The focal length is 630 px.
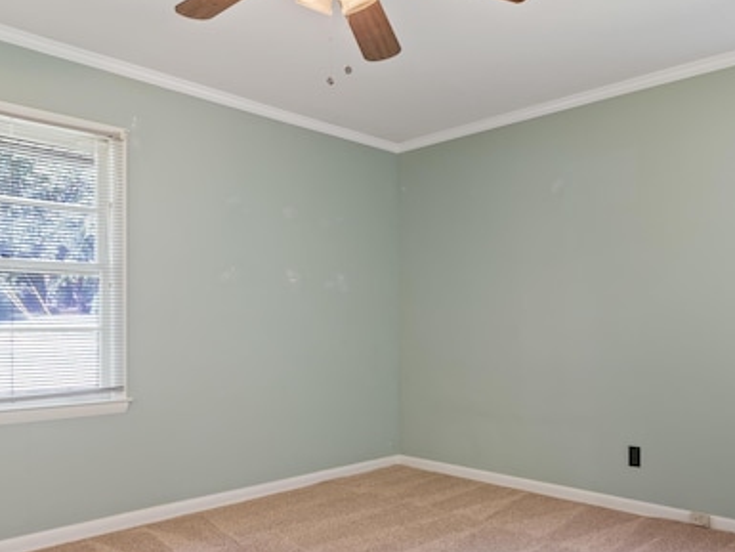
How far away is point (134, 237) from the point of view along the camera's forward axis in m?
3.67

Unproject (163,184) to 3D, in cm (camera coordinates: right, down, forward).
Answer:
(-113, -51, 380)

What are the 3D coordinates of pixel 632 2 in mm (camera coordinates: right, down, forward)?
(1162, -1190, 2711)

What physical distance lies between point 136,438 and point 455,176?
267 cm

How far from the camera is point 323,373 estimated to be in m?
4.44

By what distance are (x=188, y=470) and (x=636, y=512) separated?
2.61 metres

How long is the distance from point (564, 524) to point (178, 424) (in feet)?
7.41

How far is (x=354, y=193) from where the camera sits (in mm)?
4731

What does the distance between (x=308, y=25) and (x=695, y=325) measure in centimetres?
249

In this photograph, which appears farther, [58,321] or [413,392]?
[413,392]

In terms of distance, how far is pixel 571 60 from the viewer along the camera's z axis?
3.32m

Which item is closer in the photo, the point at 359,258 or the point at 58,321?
the point at 58,321

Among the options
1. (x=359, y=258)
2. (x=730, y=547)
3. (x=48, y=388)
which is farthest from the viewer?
(x=359, y=258)

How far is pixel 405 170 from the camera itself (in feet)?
16.3

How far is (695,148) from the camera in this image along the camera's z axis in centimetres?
328

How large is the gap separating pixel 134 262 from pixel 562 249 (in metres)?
2.50

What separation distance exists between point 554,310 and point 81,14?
9.61 ft

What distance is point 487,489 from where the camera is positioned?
401cm

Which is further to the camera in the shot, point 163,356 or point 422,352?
point 422,352

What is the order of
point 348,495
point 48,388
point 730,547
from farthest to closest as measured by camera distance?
point 348,495 → point 48,388 → point 730,547

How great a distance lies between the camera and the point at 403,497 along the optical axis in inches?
154

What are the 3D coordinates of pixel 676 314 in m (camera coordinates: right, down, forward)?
(1.72, 0.21, 3.30)

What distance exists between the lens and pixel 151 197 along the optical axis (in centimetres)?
375
